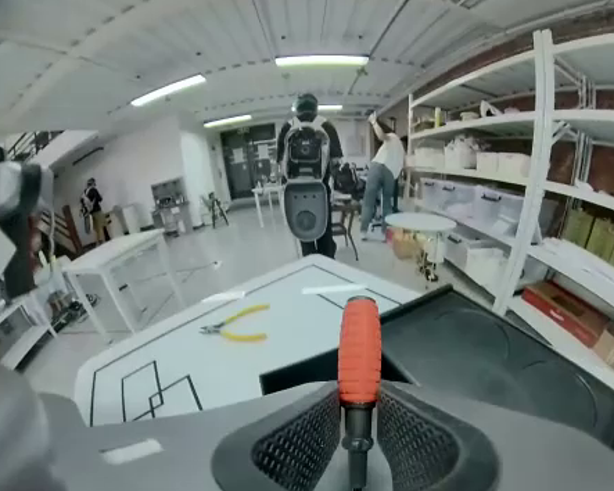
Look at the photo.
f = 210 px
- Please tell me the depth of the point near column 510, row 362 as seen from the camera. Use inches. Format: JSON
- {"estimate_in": 4.4}
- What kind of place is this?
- A workshop or lab room
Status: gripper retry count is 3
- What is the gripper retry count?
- 3
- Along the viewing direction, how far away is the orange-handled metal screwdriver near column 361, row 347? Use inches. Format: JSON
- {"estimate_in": 3.8}
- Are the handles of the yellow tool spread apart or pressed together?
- The handles are spread apart.
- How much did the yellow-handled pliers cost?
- Can't tell from the photo
